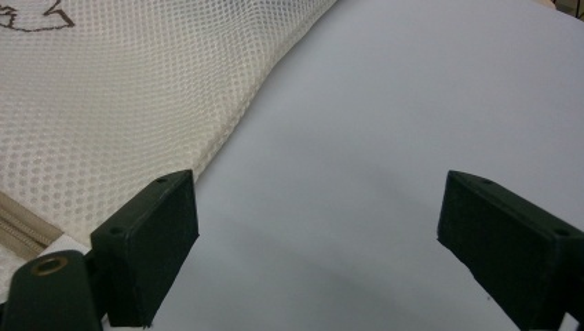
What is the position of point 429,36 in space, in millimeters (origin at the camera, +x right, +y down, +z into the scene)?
(113, -105, 244)

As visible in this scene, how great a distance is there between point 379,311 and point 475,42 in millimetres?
238

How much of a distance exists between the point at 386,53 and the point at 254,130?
0.12 meters

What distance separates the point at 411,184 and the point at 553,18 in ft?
0.92

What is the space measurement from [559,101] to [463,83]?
0.261 feet

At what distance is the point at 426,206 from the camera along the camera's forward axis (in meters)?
0.17

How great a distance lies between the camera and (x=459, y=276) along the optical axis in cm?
14.9

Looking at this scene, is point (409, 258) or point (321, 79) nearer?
point (409, 258)

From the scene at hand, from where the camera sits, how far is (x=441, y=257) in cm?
15.3

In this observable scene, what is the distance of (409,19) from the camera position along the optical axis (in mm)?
253

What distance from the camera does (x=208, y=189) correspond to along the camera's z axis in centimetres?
15.6

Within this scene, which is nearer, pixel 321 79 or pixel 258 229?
pixel 258 229

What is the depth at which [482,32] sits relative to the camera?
0.26 metres

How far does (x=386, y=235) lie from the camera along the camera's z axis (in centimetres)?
15.6

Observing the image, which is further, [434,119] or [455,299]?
[434,119]

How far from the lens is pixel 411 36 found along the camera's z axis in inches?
9.40

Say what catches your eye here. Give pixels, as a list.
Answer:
- zipper (21,231)
- mesh (124,104)

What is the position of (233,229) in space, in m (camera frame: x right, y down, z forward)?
(-0.029, 0.032, 0.147)
